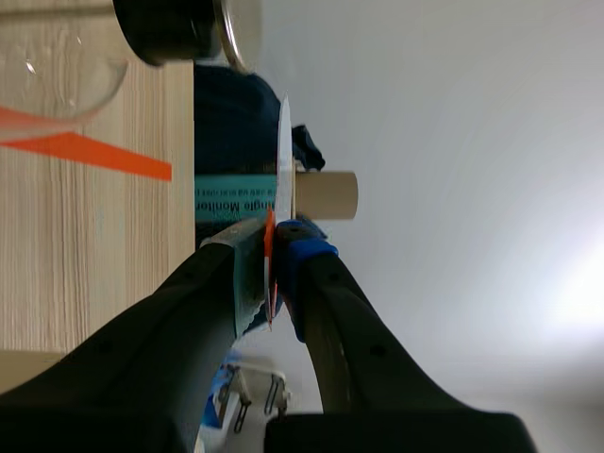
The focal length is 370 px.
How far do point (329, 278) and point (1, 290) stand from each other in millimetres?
204

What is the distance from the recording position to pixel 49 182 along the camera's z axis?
0.233 m

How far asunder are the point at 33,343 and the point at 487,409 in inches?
104.70

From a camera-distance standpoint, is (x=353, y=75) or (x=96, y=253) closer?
(x=96, y=253)

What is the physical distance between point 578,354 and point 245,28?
7.108 feet

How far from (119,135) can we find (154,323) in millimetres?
285

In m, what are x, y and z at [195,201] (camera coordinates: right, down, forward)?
(-0.162, -0.033, 0.534)

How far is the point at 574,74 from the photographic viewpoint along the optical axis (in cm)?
81.9

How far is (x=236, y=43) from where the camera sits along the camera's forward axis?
0.381 ft

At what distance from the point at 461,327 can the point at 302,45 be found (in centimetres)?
136.8

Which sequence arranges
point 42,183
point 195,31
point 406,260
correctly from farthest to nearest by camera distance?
point 406,260
point 42,183
point 195,31

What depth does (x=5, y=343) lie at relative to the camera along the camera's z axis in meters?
0.201

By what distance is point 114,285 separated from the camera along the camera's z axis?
299mm

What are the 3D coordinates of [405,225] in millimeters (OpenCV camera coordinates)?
(313, 2, 1191)

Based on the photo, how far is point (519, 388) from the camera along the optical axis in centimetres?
204.6

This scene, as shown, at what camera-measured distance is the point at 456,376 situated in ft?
6.516

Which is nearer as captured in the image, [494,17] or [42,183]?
[42,183]

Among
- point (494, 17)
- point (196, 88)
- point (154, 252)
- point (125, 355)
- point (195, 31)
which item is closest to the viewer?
point (125, 355)

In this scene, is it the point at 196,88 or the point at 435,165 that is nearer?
the point at 196,88

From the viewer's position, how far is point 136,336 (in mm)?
66

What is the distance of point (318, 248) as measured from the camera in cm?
10.6

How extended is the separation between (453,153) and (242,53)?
0.967 m

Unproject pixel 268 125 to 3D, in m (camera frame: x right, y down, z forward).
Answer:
(-0.058, -0.144, 0.542)
